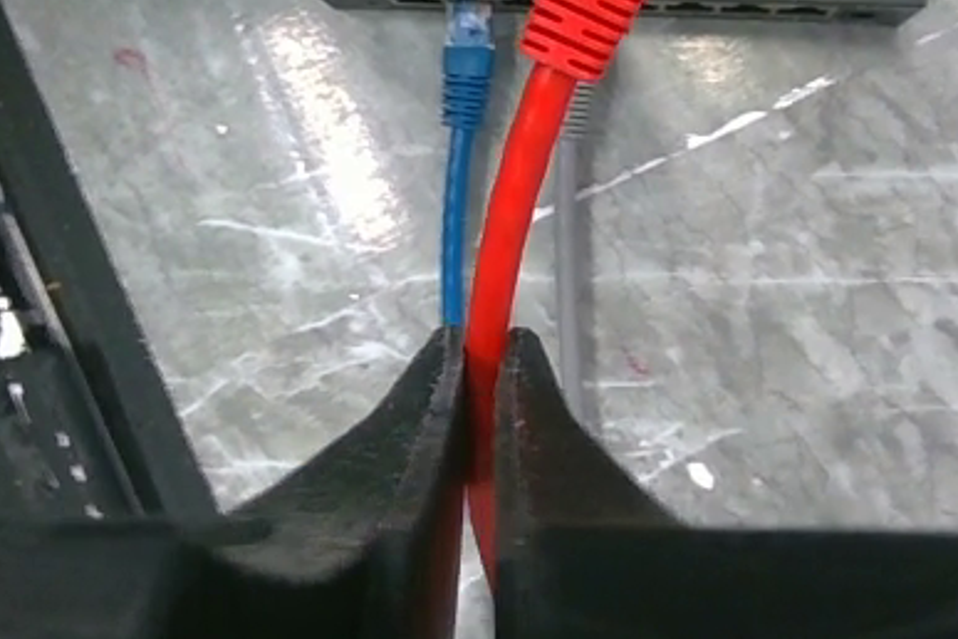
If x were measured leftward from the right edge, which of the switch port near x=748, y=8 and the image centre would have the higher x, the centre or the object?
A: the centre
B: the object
A: the centre

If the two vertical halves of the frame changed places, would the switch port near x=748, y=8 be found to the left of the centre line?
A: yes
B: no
A: yes

